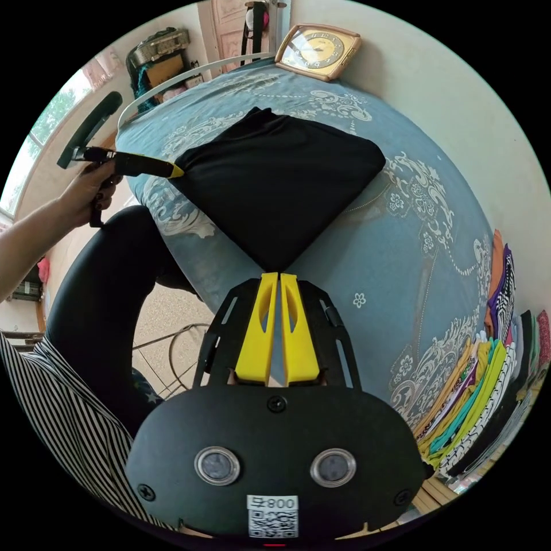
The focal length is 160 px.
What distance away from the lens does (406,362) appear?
0.837ft

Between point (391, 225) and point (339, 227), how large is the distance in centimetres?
13.7

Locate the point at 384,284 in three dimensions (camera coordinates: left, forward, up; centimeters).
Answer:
(-20.9, 27.3, -0.9)

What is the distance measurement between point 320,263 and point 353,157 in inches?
10.89

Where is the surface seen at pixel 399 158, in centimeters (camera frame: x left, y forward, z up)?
(-38.2, 32.8, 38.1)

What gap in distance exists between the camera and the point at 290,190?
28.0 cm

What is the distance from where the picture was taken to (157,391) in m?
0.81

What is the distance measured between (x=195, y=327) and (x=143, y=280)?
646 mm

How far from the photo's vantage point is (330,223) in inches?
11.15

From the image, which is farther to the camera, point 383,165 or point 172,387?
point 172,387

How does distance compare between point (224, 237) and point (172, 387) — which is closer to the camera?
point (224, 237)

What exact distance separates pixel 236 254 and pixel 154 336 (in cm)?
103.1

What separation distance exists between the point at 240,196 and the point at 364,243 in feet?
0.83

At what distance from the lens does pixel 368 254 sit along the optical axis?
0.28 meters

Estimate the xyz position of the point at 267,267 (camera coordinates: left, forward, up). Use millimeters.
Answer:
(16, 261, 20)

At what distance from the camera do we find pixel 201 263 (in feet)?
0.87

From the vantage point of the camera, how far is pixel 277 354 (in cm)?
23.7

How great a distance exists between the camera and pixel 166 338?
2.740 ft

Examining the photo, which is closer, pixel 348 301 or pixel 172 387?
pixel 348 301

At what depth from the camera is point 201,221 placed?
27.4 cm

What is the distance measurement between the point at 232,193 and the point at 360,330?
1.141 feet
